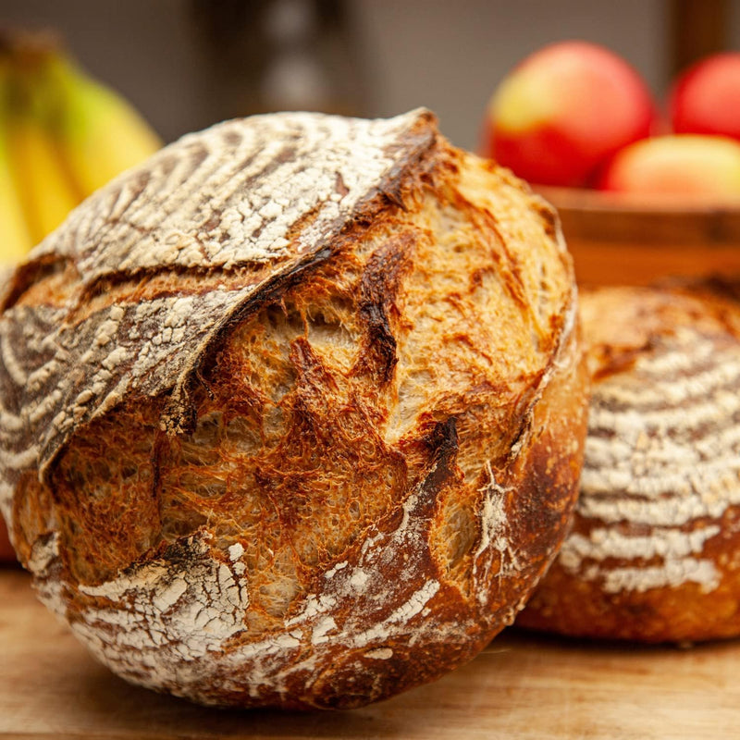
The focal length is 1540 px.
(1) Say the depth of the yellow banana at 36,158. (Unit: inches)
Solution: 30.4 in
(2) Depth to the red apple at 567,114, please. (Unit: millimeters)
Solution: 677 mm
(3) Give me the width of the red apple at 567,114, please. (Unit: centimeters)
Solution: 7.6 cm
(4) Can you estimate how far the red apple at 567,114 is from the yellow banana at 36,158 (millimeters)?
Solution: 272 mm
